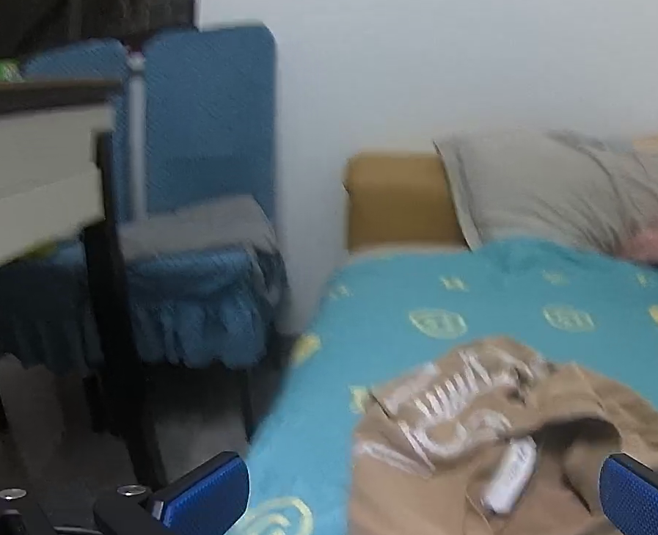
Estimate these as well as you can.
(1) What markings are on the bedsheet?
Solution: Yellow printed shapes
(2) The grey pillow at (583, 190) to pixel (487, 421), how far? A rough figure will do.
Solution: approx 33 in
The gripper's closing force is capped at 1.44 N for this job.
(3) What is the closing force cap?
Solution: The closing force is capped at 1.44 N.
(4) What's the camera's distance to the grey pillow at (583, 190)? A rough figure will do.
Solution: Somewhere near 42 in.
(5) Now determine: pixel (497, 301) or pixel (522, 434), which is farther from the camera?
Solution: Pixel (497, 301) is further.
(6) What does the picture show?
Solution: A bed with a teal sheet, a grey pillow and a tan garment on it, next to blue-covered chairs and a table, with blue gripper pads at the bottom edge.
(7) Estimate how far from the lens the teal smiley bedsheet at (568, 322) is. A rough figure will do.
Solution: 29 in, roughly.
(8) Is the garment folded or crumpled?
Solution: It is lying crumpled.
